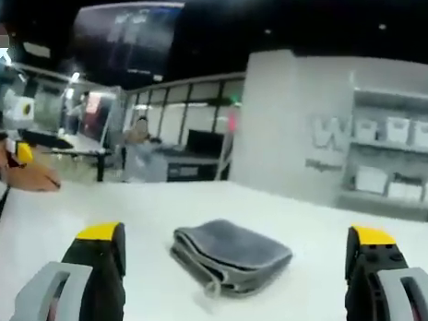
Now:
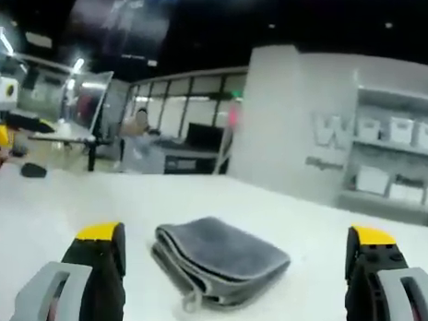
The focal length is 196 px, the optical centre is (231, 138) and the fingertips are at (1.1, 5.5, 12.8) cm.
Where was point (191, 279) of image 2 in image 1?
[209, 270]
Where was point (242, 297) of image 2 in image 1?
[253, 285]
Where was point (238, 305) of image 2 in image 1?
[250, 292]
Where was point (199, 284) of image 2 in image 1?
[217, 274]
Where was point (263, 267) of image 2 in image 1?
[269, 258]
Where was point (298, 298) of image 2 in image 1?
[301, 286]
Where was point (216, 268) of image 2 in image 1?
[230, 260]
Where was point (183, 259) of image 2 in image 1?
[200, 255]
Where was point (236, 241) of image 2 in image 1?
[245, 238]
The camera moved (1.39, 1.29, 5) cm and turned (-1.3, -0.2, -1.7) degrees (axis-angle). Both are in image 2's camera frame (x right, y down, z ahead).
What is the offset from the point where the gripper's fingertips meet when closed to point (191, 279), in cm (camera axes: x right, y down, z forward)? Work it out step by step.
Match in image 1: (209, 270)
Lens distortion: too large to triangulate
Depth: about 20.4 cm
Right of the camera: about -5.2 cm
Down from the camera: about 18.4 cm
From the fingertips = (right, down, depth) - fingertips = (-5.2, 18.4, 20.4) - (1.1, 5.5, 12.8) = (-6.3, 12.9, 7.6) cm
Between the fingers? no
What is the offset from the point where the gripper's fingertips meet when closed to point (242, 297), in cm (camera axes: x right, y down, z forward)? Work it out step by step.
Match in image 1: (253, 285)
Lens distortion: too large to triangulate
Depth: about 20.0 cm
Right of the camera: about 1.4 cm
Down from the camera: about 21.5 cm
From the fingertips = (right, down, depth) - fingertips = (1.4, 21.5, 20.0) - (1.1, 5.5, 12.8) = (0.3, 16.0, 7.2) cm
Between the fingers? no
